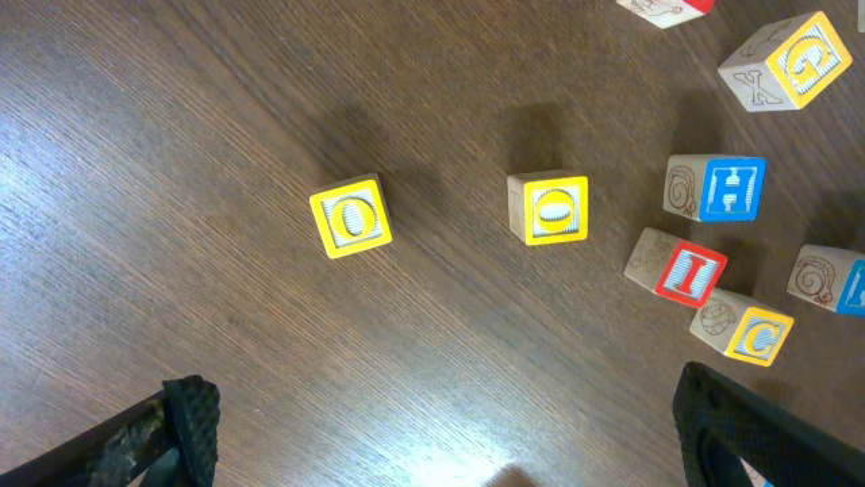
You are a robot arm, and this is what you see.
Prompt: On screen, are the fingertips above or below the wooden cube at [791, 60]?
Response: below

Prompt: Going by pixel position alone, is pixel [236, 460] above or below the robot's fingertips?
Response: below

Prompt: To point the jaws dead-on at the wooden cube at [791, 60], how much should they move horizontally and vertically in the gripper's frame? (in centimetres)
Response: right: 16.1 centimetres, up: 6.1 centimetres

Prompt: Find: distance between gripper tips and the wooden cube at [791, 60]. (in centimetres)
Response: 22.2 centimetres

